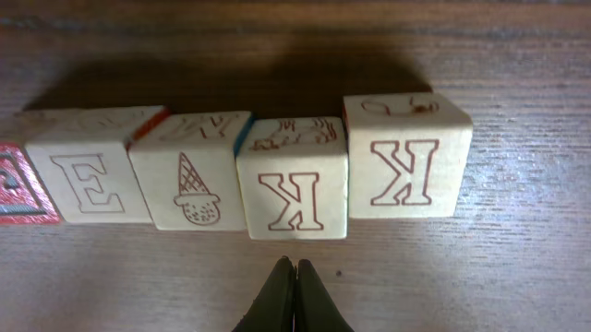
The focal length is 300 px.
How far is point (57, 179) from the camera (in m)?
0.088
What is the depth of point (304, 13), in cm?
8.9
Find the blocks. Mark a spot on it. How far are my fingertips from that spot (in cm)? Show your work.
Where the fingertips would meet: pixel (292, 275), depth ≈ 9.5 cm
Blocks: pixel (250, 184), depth ≈ 8.4 cm
Forward = object depth - fingertip depth = 8.4 - 9.5 = -1.1 cm
Right of the fingertips ≈ -1.2 cm
Down from the fingertips ≈ -2.9 cm
Straight-line distance = √(forward² + right² + down²) = √((-1.1)² + (-1.2)² + (-2.9)²) = 3.3 cm
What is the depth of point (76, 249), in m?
0.147
